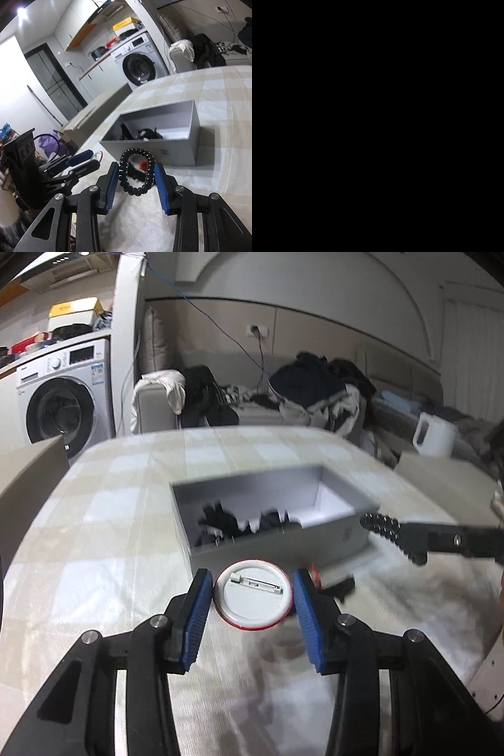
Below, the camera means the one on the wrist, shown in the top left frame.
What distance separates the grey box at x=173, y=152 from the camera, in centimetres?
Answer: approx. 15.3cm
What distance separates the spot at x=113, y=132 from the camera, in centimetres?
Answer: approx. 27.4cm
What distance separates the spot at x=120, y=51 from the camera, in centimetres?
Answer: approx. 130.0cm
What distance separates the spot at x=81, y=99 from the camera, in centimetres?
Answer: approx. 235.1cm
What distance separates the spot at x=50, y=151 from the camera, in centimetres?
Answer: approx. 111.3cm
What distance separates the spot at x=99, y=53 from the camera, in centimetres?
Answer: approx. 165.0cm
